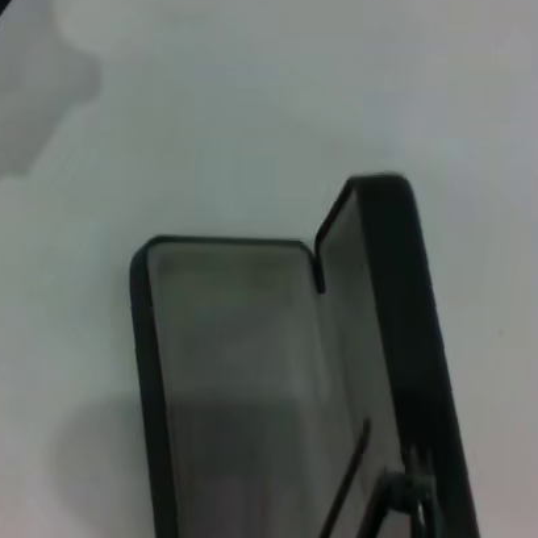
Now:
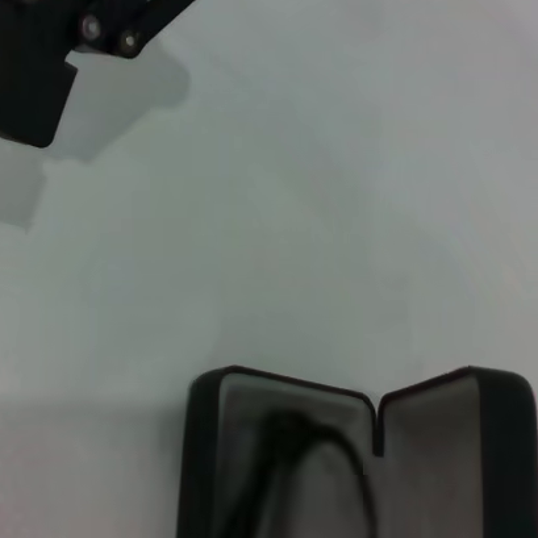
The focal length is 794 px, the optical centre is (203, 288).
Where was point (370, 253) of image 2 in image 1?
[294, 111]
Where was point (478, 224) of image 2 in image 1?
[411, 57]
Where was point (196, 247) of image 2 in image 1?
[107, 145]
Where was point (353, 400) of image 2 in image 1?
[290, 249]
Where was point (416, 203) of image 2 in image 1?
[336, 52]
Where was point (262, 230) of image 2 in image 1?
[173, 115]
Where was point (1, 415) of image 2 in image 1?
out of view
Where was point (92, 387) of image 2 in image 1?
[31, 287]
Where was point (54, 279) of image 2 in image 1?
out of view
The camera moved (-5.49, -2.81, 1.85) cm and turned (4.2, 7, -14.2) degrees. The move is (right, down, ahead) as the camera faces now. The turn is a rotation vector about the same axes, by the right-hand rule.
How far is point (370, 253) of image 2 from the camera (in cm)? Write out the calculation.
Same point in image 1: (294, 111)
Lens distortion: small
With the camera's turn undone = (294, 111) rotated by (-4.2, -7, 14.2) degrees = (230, 187)
Parallax in x = 230 - 370 = -140 px
Pixels from centre = 230 - 203 = 27 px
Depth = (focal length * move right - pixels from centre * move ahead) / parallax = (794 * (-5.49) - 27 * 1.85) / (-140) = (-4359.06 - 49.95) / (-140) = -4409.01 / (-140) = 31.5 cm
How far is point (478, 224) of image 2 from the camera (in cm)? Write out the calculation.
Same point in image 1: (411, 57)
Lens distortion: small
With the camera's turn undone = (411, 57) rotated by (-4.2, -7, 14.2) degrees = (349, 167)
Parallax in x = 349 - 478 = -129 px
Pixels from centre = 349 - 203 = 146 px
Depth = (focal length * move right - pixels from centre * move ahead) / parallax = (794 * (-5.49) - 146 * 1.85) / (-129) = (-4359.06 - 270.1) / (-129) = -4629.16 / (-129) = 35.9 cm
